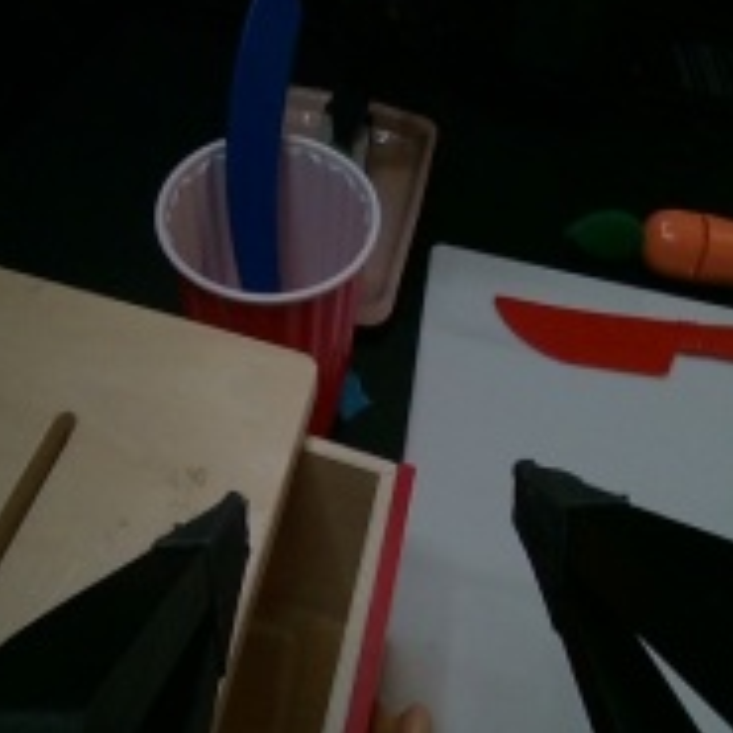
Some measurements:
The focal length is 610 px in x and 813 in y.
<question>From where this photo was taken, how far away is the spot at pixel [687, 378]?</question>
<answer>36.7 centimeters</answer>
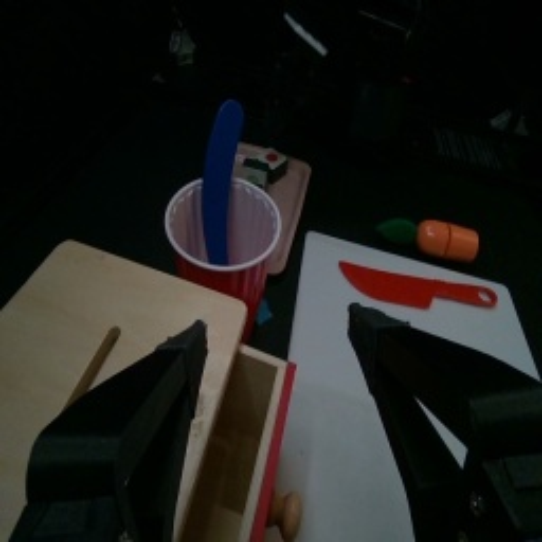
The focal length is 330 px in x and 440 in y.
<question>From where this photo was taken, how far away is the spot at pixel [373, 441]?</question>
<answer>28.3 centimeters</answer>
